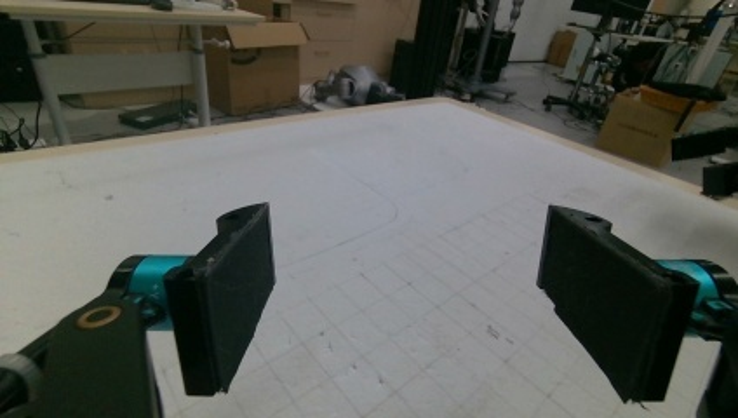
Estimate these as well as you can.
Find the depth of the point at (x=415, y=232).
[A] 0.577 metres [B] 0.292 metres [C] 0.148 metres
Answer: B
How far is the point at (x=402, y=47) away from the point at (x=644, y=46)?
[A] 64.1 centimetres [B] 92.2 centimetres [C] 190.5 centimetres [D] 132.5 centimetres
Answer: C
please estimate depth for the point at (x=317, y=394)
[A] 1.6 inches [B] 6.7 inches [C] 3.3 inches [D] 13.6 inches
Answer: B
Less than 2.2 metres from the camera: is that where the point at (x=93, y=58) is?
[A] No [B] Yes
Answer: B
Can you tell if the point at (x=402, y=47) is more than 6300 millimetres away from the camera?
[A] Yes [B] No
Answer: B
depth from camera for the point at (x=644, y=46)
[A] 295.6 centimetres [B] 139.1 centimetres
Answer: A
